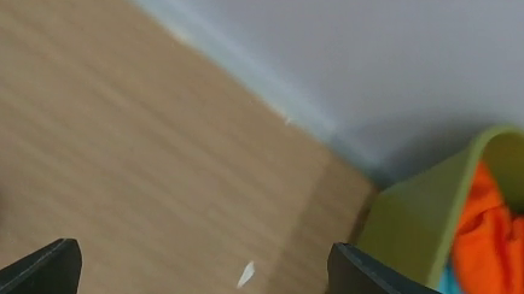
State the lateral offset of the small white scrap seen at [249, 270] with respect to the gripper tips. Looks like 43 mm to the right.
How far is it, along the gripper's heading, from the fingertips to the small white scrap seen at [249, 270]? Around 169 mm to go.
